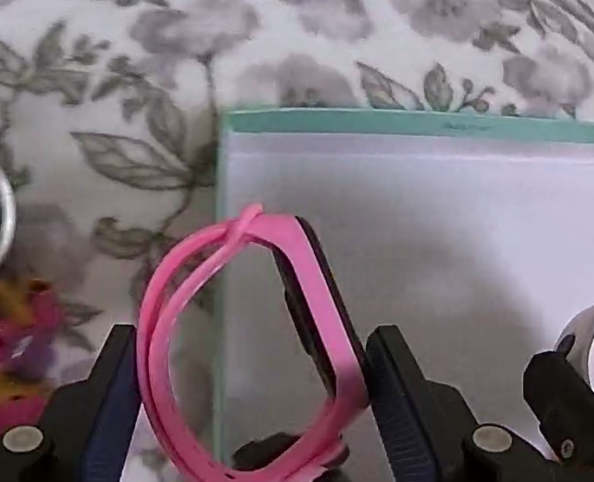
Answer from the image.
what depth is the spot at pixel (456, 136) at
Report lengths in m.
0.242
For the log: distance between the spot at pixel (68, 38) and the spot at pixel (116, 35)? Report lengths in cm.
2.8
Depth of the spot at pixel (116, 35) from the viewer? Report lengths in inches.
10.4
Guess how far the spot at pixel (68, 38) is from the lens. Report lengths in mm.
260
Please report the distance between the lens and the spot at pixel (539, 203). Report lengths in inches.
9.9
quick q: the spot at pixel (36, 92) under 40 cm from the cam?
Yes
